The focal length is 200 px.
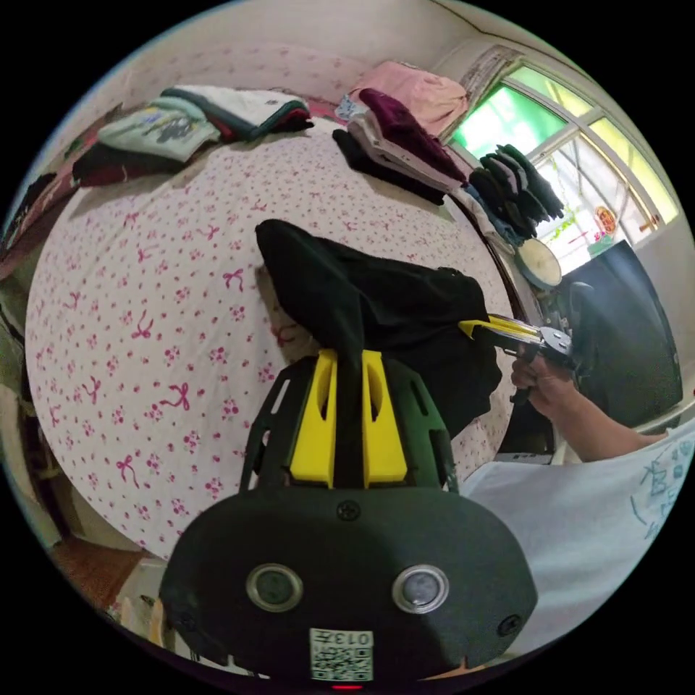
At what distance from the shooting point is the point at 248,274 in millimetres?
243

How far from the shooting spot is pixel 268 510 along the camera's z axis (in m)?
0.04

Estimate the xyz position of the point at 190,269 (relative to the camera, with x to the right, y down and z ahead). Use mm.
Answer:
(-211, -110, 207)

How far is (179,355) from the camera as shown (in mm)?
180

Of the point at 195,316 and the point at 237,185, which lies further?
the point at 237,185

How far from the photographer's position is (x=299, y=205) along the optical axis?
0.32 metres

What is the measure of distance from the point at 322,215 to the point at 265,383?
1.061ft

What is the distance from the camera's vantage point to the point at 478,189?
66.9 cm

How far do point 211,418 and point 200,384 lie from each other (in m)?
0.04

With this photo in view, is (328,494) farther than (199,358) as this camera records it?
No

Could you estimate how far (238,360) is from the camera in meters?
0.21

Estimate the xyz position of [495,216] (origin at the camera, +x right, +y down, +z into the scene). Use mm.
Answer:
(668, -623, 659)

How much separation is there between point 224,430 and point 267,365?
0.09 metres

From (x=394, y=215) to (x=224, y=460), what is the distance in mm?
596

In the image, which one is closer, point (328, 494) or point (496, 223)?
point (328, 494)

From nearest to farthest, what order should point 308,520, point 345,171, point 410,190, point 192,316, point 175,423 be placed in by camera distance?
point 308,520 < point 175,423 < point 192,316 < point 345,171 < point 410,190

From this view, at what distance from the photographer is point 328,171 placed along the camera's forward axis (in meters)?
0.40

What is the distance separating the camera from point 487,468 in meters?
0.33

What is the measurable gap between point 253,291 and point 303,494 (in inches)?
9.86

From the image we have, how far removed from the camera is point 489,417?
0.38 m

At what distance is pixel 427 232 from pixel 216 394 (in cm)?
61.8

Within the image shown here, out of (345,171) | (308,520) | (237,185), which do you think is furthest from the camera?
(345,171)

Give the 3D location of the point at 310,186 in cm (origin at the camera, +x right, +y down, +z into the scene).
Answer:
(-8.4, -36.4, 35.4)
